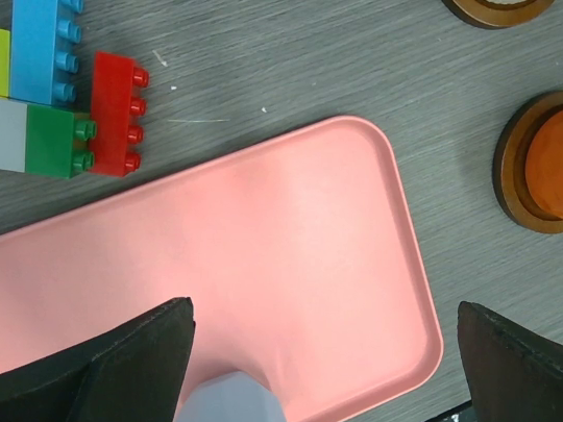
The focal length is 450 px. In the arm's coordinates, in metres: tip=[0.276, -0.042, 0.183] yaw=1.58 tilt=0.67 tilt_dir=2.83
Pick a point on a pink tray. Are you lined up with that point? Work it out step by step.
Pink tray: pixel (268, 233)
Spot straight below the gripper: (267, 221)
Error right in the image ≈ 0.000 m
Error up in the image ≈ -0.009 m
Image right, in the arm's axes = (cos(yaw), sin(yaw)) = (cos(1.58), sin(1.58)) = (-0.009, 1.000)
Image up, in the arm's axes = (-sin(yaw), cos(yaw)) = (-1.000, -0.009)
Move = error right × image right + error up × image up = 0.000 × (-0.009, 1.000) + (-0.009) × (-1.000, -0.009) = (0.009, 0.000) m
Goal = tip + move = (0.276, -0.042) + (0.009, 0.000) = (0.285, -0.042) m
Length of the move = √(0.009² + 0.000²) = 0.009 m
Lined up (within 0.02 m)? 0.009 < 0.02, so yes
